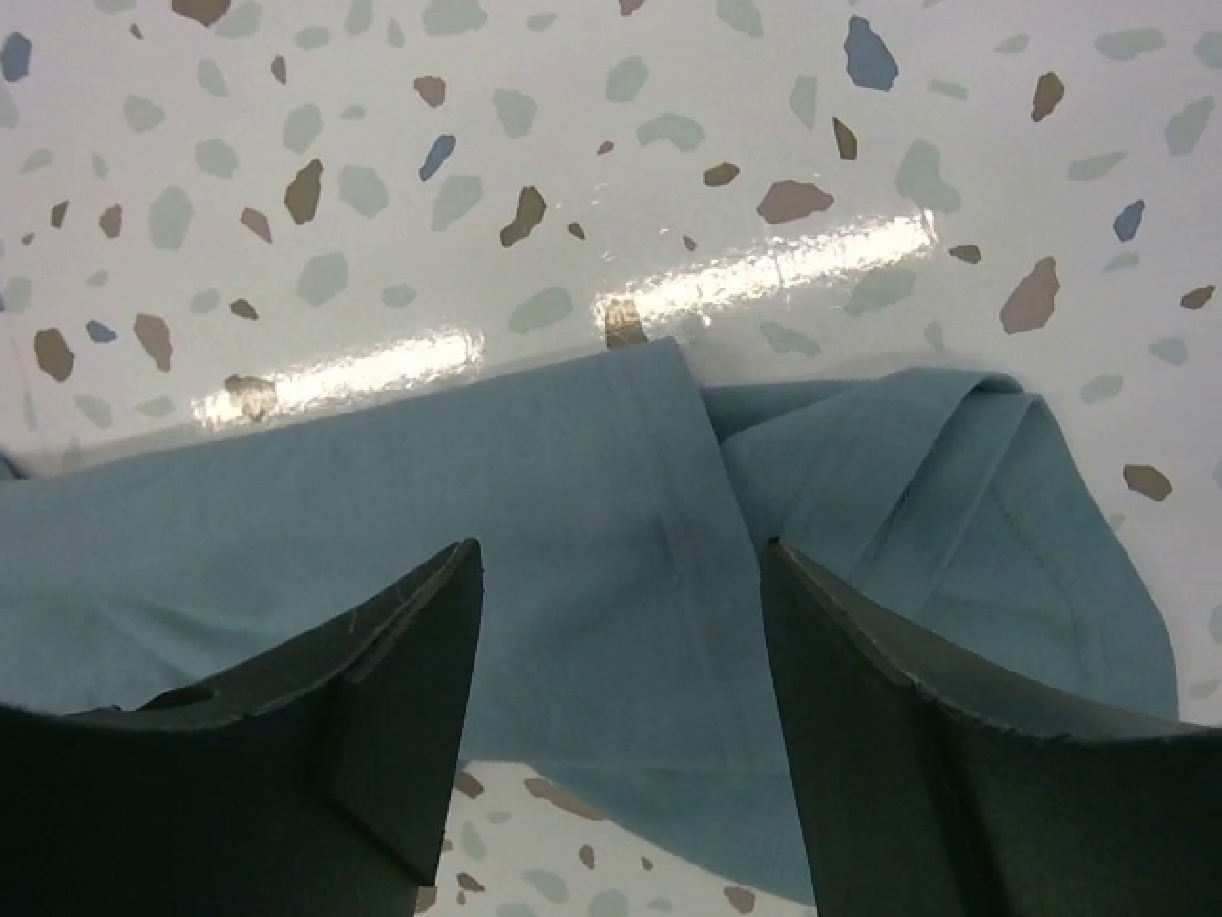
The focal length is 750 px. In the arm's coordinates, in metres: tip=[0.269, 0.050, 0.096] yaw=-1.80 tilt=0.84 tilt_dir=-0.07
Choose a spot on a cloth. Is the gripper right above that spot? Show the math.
Cloth: at (621, 491)
Spot straight below the gripper: (661, 521)
Gap right in the picture ≈ -0.011 m
Gap up in the picture ≈ 0.009 m
Picture right, in the arm's axes = (cos(yaw), sin(yaw)) = (cos(-1.80), sin(-1.80)) = (-0.227, -0.974)
Picture up, in the arm's axes = (-sin(yaw), cos(yaw)) = (0.974, -0.227)
Move = gap right * picture right + gap up * picture up = -0.011 * (-0.227, -0.974) + 0.009 * (0.974, -0.227) = (0.011, 0.009) m
Goal = tip + move = (0.269, 0.050) + (0.011, 0.009) = (0.280, 0.059) m
Distance to move = sqrt(0.011^2 + 0.009^2) = 0.014 m
Lined up (within 0.02 m)? 0.014 < 0.02, so yes
